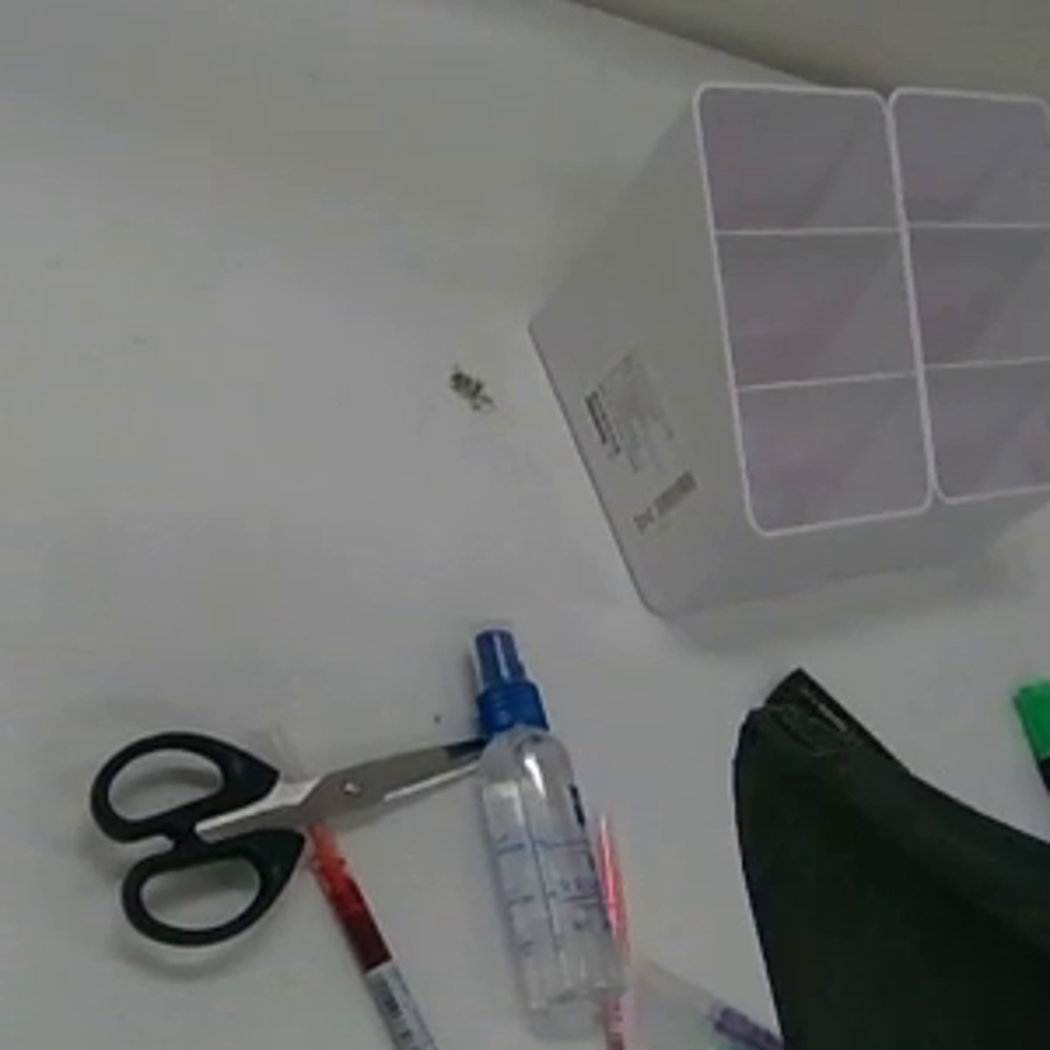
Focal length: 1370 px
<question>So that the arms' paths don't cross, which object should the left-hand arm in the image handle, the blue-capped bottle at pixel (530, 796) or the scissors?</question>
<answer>The scissors.</answer>
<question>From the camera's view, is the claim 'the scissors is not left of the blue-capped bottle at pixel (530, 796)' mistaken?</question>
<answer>Yes.</answer>
